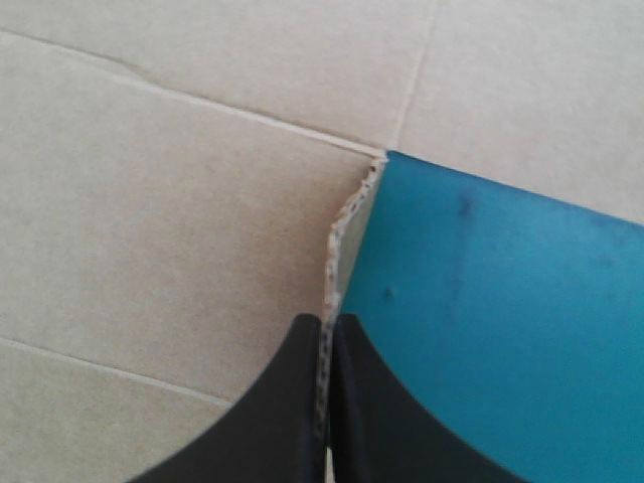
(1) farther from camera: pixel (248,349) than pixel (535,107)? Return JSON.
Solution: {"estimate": true}
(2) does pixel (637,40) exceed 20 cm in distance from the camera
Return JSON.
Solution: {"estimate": false}
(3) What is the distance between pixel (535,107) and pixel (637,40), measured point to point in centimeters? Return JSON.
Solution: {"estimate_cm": 3.0}
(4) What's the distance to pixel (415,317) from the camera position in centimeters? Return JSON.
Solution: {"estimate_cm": 16.3}
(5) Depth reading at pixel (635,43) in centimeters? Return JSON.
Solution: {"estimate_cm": 13.4}
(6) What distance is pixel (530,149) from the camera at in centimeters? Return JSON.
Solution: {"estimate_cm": 14.4}
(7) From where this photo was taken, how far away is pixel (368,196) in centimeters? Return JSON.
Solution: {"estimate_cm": 15.1}
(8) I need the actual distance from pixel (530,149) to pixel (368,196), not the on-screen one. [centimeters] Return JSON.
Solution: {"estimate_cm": 4.8}
